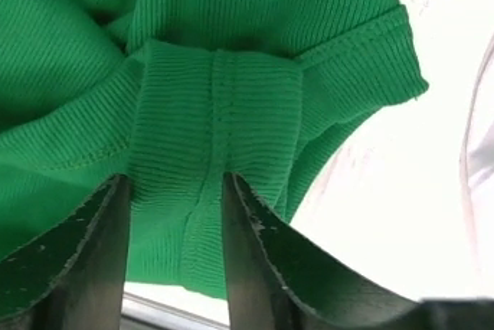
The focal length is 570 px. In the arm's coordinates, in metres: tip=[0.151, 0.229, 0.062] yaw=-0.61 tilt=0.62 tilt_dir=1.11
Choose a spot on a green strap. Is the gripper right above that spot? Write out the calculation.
Green strap: at (216, 110)
Where the gripper would land: (175, 180)
Offset right in the image ≈ 0.011 m
Offset up in the image ≈ 0.020 m
Image right, in the arm's axes = (cos(yaw), sin(yaw)) = (cos(-0.61), sin(-0.61)) = (0.820, -0.573)
Image up, in the arm's axes = (-sin(yaw), cos(yaw)) = (0.573, 0.820)
Move = offset right × image right + offset up × image up = 0.011 × (0.820, -0.573) + 0.020 × (0.573, 0.820) = (0.020, 0.010) m
Target = tip + move = (0.151, 0.229) + (0.020, 0.010) = (0.171, 0.239) m
Distance to move = √(0.020² + 0.010²) = 0.022 m
Lined up (within 0.02 m)? 0.022 ≥ 0.02, so no
